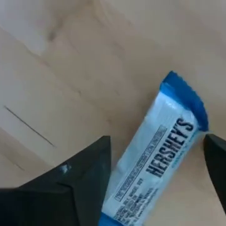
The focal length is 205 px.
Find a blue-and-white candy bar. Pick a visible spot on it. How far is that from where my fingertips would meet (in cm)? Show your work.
Where the fingertips would meet: pixel (164, 147), depth ≈ 10.9 cm
Blue-and-white candy bar: pixel (154, 160), depth ≈ 10.1 cm
Forward = object depth - fingertip depth = 10.1 - 10.9 = -0.8 cm
Right of the fingertips ≈ -0.5 cm
Down from the fingertips ≈ 0.5 cm
Straight-line distance = √(forward² + right² + down²) = √((-0.8)² + (-0.5)² + 0.5²) = 1.1 cm
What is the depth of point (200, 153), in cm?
11.4
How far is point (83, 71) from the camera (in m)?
0.11
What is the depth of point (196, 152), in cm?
11.4
